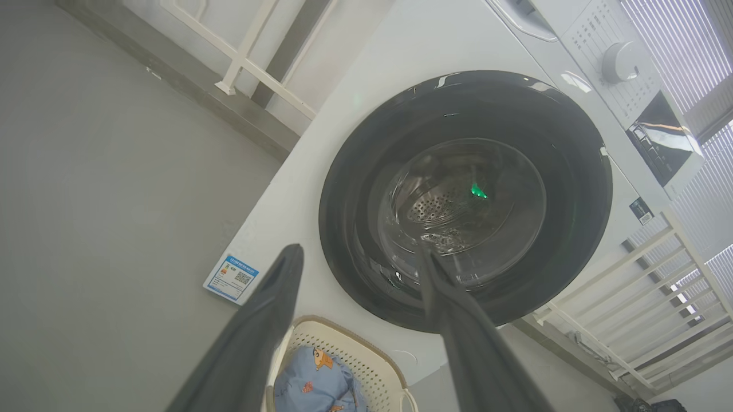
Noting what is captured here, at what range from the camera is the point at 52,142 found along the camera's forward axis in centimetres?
60.7

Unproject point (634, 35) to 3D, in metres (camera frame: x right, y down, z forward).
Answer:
(0.359, -0.216, 0.358)

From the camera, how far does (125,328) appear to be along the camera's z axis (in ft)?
1.51

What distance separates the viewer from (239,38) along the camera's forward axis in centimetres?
108.1

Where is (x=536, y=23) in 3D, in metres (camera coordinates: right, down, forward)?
(0.220, -0.224, 0.357)

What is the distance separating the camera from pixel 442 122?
395mm

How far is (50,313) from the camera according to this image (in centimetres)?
40.7

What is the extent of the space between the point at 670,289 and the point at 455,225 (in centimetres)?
187.6

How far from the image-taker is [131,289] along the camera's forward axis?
50.9 cm

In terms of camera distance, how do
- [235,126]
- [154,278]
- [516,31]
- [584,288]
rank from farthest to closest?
1. [584,288]
2. [235,126]
3. [154,278]
4. [516,31]

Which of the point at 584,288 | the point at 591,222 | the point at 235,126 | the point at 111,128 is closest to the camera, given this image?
the point at 591,222

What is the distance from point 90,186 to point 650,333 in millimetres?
2741

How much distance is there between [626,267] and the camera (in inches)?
57.76

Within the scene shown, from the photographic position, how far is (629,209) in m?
0.49

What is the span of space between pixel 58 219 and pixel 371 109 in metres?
0.62

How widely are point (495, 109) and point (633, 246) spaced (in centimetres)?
161.5

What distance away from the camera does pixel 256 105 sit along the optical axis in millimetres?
1068

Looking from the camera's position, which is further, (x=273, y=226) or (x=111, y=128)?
(x=111, y=128)

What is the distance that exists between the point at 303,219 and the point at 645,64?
0.56 metres

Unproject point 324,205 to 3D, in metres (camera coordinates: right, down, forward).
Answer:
(-0.063, 0.013, 0.444)

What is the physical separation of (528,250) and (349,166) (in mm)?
360

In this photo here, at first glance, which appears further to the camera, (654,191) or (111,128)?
(111,128)

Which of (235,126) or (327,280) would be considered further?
(235,126)
